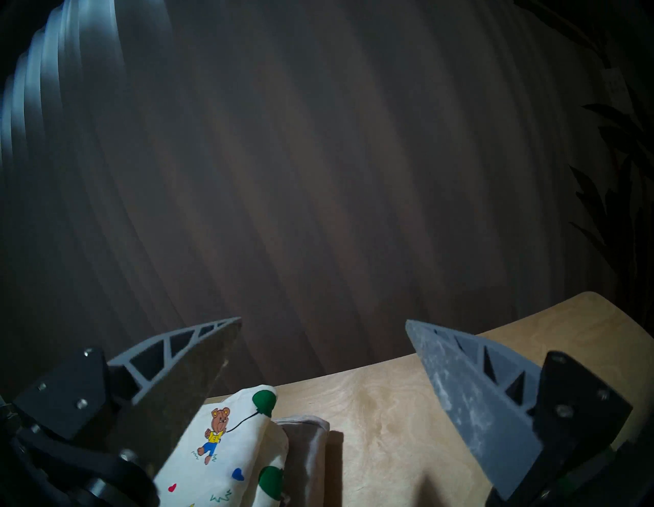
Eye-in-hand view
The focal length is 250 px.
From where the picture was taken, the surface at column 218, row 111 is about 718 millimetres away.
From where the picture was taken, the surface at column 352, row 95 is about 671 millimetres away.
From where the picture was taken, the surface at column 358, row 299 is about 852 millimetres away.
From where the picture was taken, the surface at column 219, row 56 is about 672 millimetres away.
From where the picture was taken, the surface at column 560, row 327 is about 253 millimetres away.
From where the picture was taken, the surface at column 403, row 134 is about 688 millimetres away.
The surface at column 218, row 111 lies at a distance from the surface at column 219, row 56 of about 173 millimetres.
